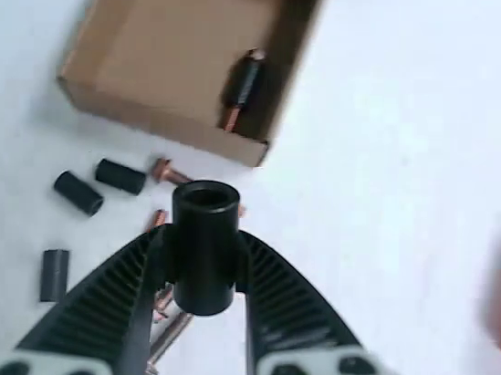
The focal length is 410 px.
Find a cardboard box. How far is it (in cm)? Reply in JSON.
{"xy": [164, 114], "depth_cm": 27.2}
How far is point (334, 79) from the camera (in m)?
0.329
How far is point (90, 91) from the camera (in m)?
0.274
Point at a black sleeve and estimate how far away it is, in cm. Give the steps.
Location: (208, 253)
Edges: (201, 316), (209, 181)
Apparent size = √((209 − 201)² + (316 − 181)²) = 135 px
True size ≈ 4.4 cm
Distance from the camera = focal length × true size ÷ apparent size = 410 × 4.4 ÷ 135 = 13.4 cm
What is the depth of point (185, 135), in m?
0.296
